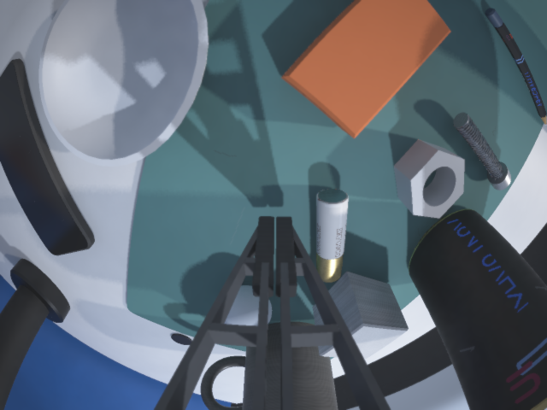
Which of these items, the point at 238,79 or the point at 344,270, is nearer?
the point at 238,79

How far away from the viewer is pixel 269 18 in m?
0.069

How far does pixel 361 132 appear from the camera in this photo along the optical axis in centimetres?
9.3

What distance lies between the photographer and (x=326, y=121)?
0.298ft

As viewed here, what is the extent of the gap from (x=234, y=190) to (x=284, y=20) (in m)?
0.077

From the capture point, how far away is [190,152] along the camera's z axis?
0.318ft

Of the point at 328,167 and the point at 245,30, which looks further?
the point at 328,167

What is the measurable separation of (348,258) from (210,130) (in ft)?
0.333

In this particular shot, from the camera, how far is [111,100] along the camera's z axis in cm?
7.8

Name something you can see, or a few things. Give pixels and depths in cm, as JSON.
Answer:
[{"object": "nut", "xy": [440, 185], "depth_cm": 9.7}, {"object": "battery", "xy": [331, 232], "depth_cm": 10.2}, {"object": "block", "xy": [366, 58], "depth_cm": 6.1}, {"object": "bulb", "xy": [245, 308], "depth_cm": 11.6}, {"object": "bolt", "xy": [483, 151], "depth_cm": 8.2}, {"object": "cube", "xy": [365, 313], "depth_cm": 10.7}]

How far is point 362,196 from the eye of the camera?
10.8 cm

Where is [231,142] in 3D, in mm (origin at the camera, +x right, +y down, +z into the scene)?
(-18, -27, 95)

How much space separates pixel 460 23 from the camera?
6.1 cm

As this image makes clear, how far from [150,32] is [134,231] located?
0.106 m

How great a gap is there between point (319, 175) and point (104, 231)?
0.444 ft

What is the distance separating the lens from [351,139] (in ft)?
0.310

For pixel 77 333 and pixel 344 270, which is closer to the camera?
pixel 344 270

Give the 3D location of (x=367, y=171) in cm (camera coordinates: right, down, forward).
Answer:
(4.4, -1.6, 10.2)
